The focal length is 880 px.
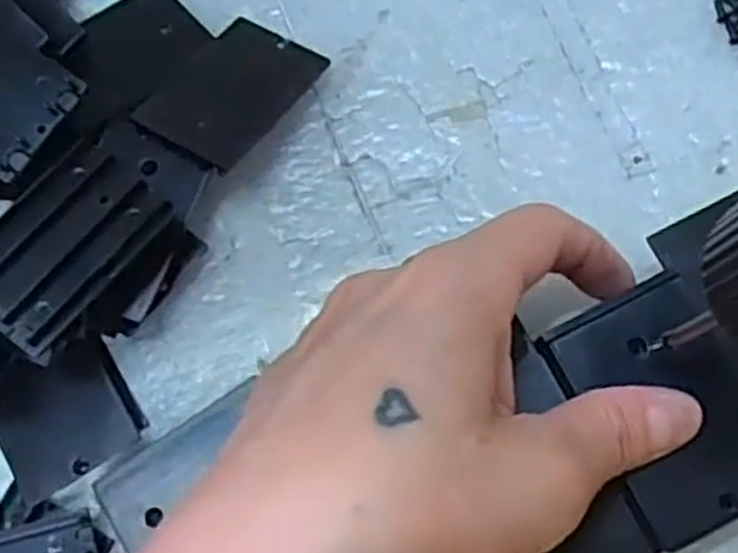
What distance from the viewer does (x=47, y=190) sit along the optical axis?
9.62 inches

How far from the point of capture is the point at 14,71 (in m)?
0.253

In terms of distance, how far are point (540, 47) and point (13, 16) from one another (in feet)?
0.522

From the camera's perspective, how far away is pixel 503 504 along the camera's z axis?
163 millimetres

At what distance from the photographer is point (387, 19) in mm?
288

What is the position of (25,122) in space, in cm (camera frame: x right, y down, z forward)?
(-9.7, -4.3, 25.1)

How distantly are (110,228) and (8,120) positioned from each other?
4.5 cm

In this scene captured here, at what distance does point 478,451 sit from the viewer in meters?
0.166

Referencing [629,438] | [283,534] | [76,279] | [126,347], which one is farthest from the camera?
[126,347]

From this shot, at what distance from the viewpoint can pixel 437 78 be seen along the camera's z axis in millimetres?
280

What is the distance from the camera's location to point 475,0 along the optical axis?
0.288 meters

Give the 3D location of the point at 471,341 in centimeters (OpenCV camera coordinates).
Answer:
(2.0, 1.3, 17.6)

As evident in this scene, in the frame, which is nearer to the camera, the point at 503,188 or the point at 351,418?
the point at 351,418

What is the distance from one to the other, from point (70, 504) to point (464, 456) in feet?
0.472

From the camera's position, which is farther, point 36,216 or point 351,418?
point 36,216

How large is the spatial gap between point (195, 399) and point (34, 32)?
11.6cm

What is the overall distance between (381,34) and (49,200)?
11.7 cm

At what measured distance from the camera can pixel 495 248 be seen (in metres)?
0.196

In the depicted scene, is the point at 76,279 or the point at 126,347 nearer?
the point at 76,279

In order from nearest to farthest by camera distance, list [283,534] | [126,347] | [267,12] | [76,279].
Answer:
1. [283,534]
2. [76,279]
3. [126,347]
4. [267,12]

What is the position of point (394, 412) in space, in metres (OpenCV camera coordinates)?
(0.005, 0.025, 0.165)

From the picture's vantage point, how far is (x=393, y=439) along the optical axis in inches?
6.34
